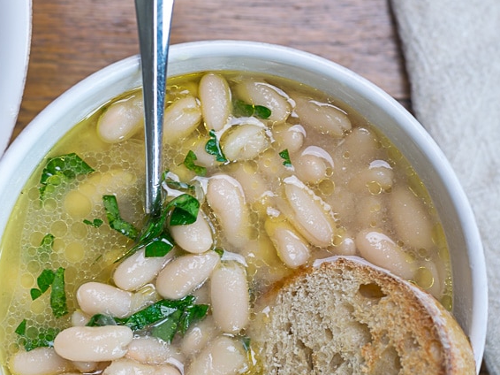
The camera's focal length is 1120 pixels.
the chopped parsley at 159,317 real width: 9 millimetres
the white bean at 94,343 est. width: 8 millimetres
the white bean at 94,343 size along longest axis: 18 millimetres
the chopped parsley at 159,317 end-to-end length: 29 millimetres
